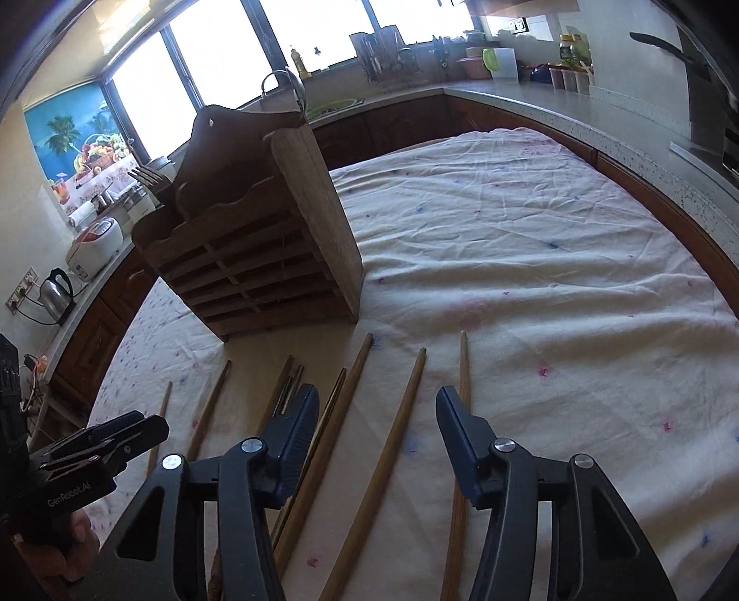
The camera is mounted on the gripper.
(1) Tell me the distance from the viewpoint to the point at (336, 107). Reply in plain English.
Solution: Around 43.7 inches.
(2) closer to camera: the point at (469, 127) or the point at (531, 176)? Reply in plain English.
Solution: The point at (531, 176) is the nearer one.
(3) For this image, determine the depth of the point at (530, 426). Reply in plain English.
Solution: Its depth is about 4.7 inches.
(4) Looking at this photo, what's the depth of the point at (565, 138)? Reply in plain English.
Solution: It's about 12.2 inches away.
